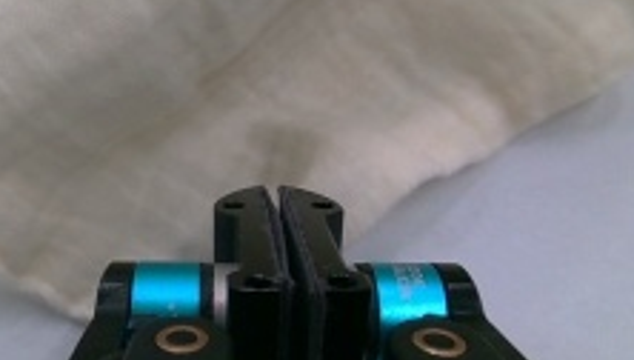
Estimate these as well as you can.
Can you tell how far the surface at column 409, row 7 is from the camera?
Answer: around 13.0 cm
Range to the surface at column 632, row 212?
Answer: around 13.4 cm
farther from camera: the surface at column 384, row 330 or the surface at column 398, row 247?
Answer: the surface at column 398, row 247
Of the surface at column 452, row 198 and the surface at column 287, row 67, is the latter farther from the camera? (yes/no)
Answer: no
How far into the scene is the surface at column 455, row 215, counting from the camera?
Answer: around 12.7 cm
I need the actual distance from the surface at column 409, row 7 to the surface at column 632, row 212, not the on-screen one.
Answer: around 6.0 cm
